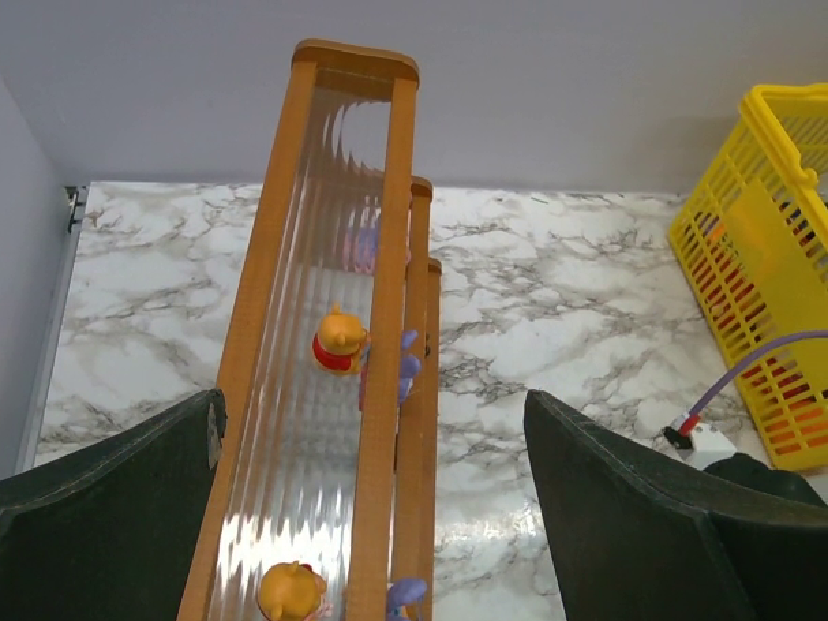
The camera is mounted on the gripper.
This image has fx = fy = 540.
**Question:** Compute the lateral displacement of the toy at <292, 603> from the center of the fingertips.
A: right by 3.6 cm
B: left by 3.6 cm
**Answer:** B: left by 3.6 cm

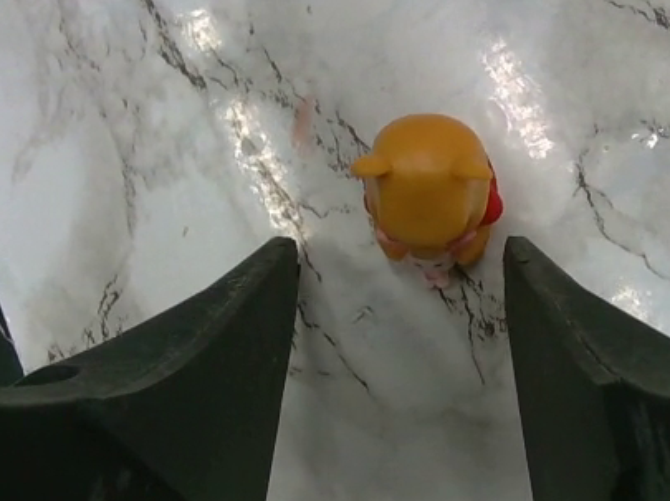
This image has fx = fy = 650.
**Question:** Compute the lateral displacement of the toy at <432, 202> from the center of the fingertips.
**Answer:** Right by 0.7 cm.

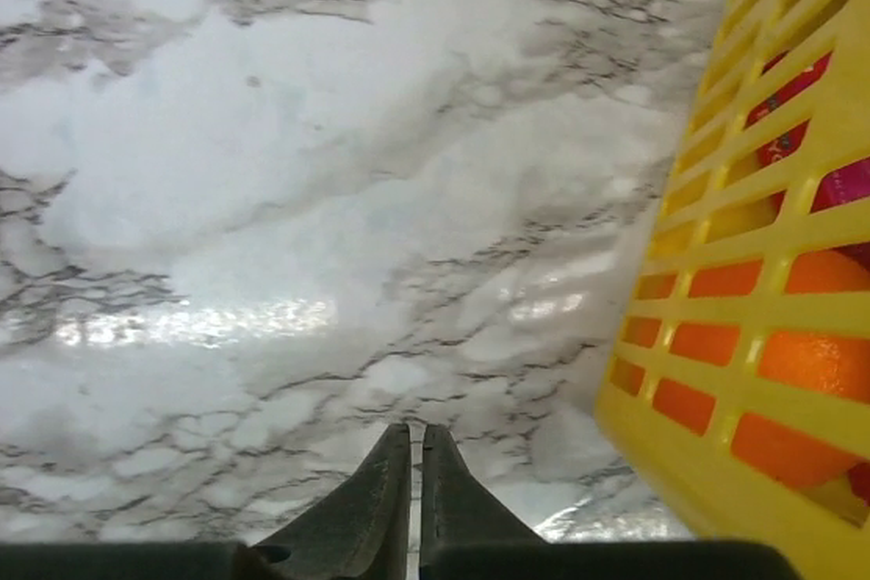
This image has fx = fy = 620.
**Question:** Compute the lateral displacement of the orange toy at <850, 368> from the center of the fingertips.
A: right by 10.2 cm
B: left by 10.2 cm
**Answer:** A: right by 10.2 cm

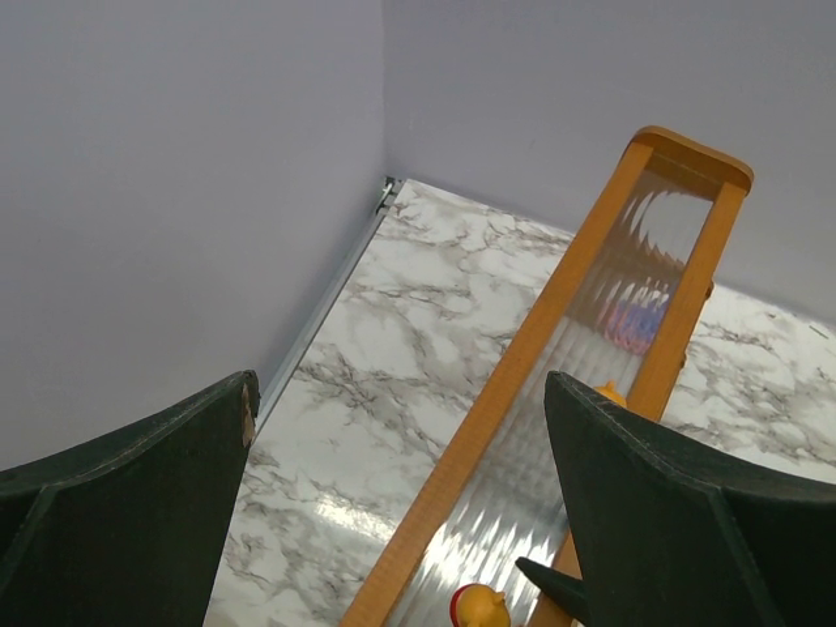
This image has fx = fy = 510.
**Question:** Compute the lateral displacement of the orange toy at <477, 606> from the center of the fingertips.
A: left by 3.3 cm
B: right by 3.3 cm
**Answer:** B: right by 3.3 cm

